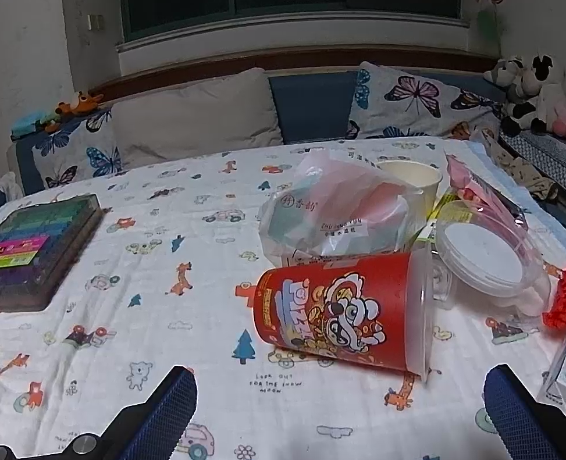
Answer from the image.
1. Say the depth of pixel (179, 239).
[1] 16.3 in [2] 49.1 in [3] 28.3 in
1
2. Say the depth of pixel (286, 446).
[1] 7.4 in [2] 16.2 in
1
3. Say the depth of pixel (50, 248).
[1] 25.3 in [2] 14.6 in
2
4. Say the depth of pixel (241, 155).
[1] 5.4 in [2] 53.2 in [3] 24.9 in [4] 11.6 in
3
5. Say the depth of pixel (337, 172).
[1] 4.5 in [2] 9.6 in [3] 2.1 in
2
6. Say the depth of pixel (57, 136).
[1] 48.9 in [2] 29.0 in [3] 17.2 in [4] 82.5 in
1
